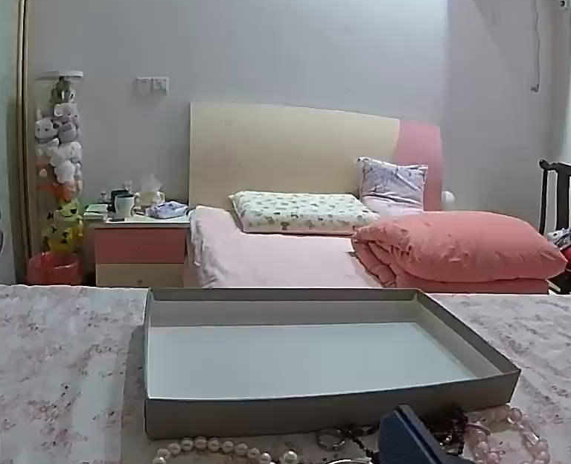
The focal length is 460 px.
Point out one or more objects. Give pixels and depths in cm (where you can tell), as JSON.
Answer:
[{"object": "bed", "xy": [287, 253], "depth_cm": 181.9}, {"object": "shallow grey box", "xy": [324, 413], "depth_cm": 31.7}, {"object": "pink bead bracelet", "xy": [514, 447]}]

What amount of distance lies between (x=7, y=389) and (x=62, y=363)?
6.3cm

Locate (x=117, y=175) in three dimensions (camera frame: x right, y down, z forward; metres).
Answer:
(-0.874, -0.313, 2.312)

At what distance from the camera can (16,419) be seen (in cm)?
27.6

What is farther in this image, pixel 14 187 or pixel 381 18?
pixel 381 18

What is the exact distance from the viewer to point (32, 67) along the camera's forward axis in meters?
2.06

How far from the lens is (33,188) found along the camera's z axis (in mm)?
2173

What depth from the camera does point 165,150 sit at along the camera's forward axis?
2355 millimetres

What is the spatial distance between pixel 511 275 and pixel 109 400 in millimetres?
1474

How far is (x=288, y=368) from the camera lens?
1.352ft

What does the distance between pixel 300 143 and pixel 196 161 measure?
56.5 centimetres

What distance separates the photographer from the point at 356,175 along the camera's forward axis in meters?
2.57

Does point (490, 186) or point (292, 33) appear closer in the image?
point (292, 33)

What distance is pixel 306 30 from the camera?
7.907 ft

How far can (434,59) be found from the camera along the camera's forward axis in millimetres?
2643

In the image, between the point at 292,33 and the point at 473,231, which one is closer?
the point at 473,231

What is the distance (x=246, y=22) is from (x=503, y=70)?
1.77 metres

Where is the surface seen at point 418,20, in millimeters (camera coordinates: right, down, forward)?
(870, -1304, 2564)
